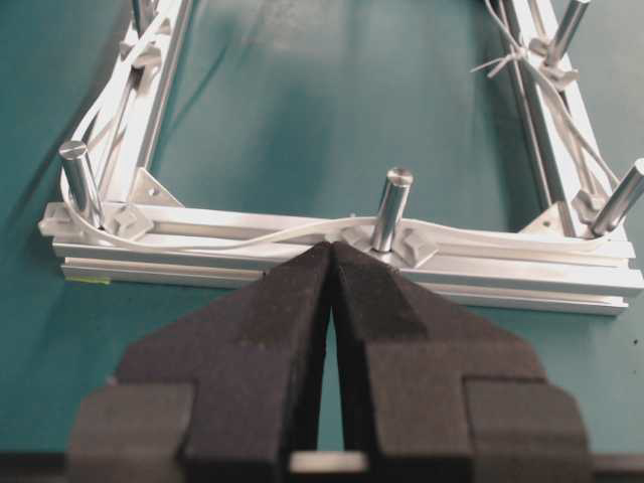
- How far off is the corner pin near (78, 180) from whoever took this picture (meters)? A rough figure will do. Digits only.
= 0.29
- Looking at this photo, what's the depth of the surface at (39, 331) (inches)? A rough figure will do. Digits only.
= 12
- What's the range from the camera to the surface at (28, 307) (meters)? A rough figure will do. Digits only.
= 0.32
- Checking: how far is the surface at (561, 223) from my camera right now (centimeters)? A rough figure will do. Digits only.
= 36
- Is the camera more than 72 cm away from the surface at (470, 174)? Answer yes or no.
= no
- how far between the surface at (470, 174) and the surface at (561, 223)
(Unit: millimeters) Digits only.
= 69
